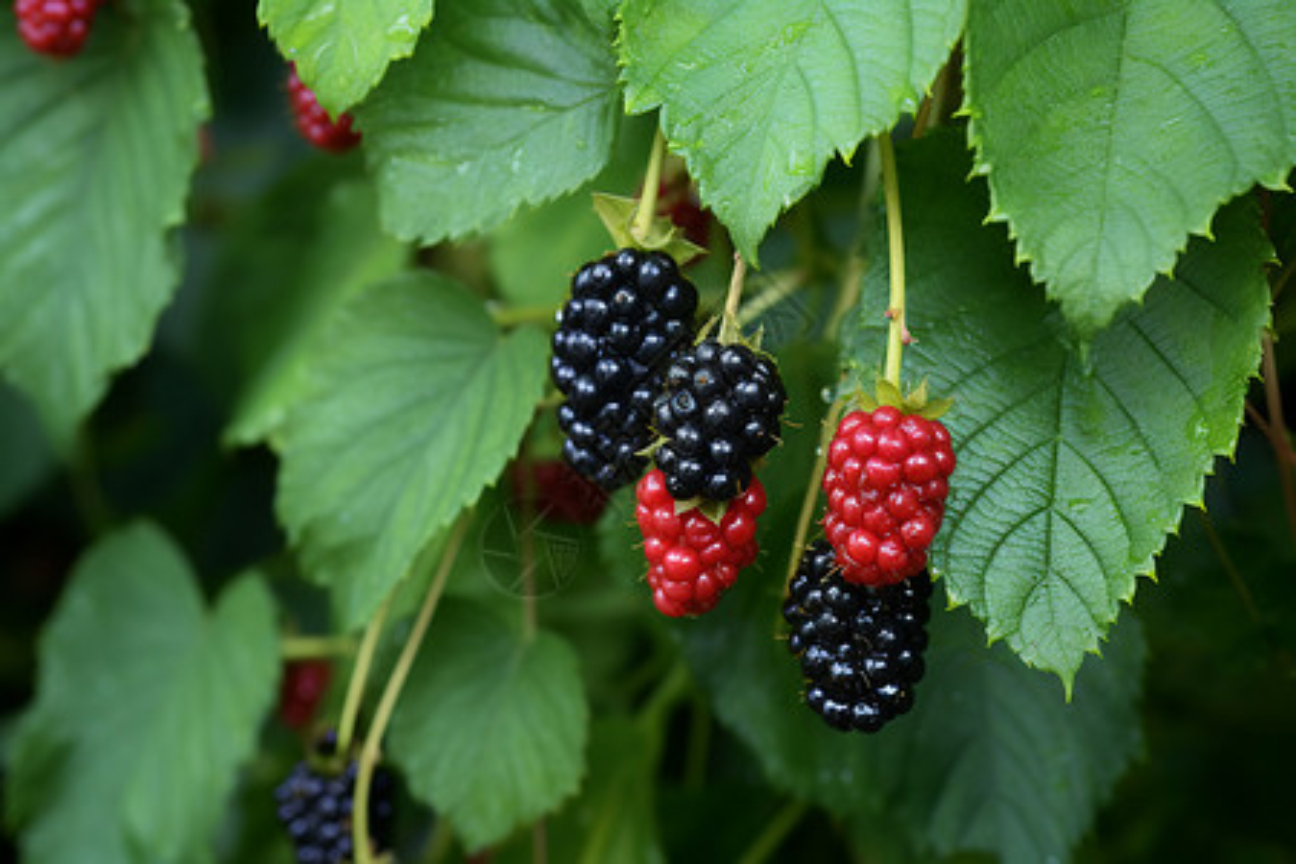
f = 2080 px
The green leaf located at (1064,407) and the red berry cluster located at (885,493) are 3.0 cm apart.
The camera is separated from the berry stem located at (894,260) by 24.6 cm.
The distance from the camera to the blackberry located at (617,358) comes out to 25.3 cm.
The distance from the camera to the red berry cluster located at (885,493) comes out to 23.3 cm.
Looking through the camera, the green leaf located at (1064,407) is about 25.0 cm away.
